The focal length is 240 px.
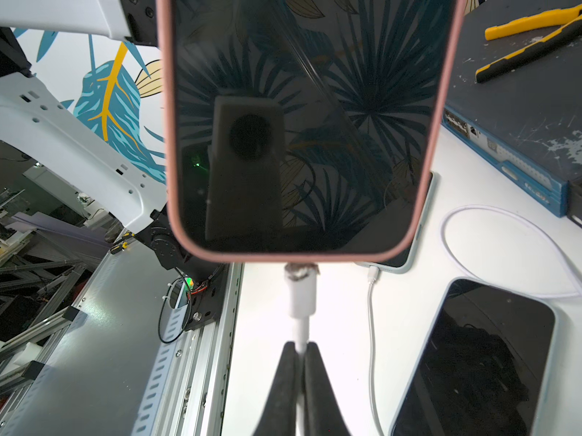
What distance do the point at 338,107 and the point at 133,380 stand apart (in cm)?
48.8

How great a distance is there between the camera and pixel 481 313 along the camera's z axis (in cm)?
20.0

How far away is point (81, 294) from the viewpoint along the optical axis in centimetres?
75.2

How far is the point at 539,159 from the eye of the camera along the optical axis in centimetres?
22.0

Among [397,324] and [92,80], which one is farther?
[92,80]

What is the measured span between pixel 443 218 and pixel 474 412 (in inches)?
7.09

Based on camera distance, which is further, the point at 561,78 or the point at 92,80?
the point at 92,80

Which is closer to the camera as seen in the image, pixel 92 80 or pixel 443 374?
pixel 443 374

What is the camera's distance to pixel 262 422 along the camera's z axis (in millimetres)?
61

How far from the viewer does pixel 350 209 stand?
0.070m

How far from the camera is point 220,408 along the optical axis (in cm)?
29.1

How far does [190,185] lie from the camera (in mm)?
63

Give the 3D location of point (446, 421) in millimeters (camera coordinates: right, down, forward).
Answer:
(112, 136, 173)

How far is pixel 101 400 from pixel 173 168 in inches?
20.18

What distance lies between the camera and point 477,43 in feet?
1.296

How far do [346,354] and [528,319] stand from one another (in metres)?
0.153

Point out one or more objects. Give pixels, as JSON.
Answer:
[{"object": "thin white wire", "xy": [371, 320]}, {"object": "white cable", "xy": [301, 301]}]

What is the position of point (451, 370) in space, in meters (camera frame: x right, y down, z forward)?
(0.126, 0.111, 0.188)
